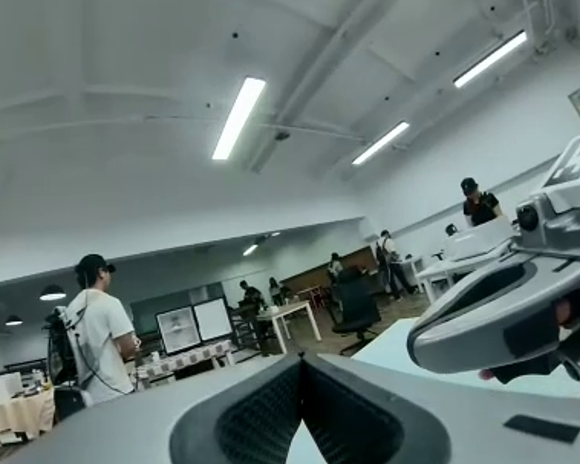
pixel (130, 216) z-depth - 9.7 feet
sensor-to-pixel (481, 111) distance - 10.2 feet
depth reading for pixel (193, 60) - 7.0 feet
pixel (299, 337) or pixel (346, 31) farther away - pixel (299, 337)
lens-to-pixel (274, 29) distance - 6.7 feet
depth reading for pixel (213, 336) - 7.3 feet
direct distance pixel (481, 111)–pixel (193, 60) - 14.9 feet
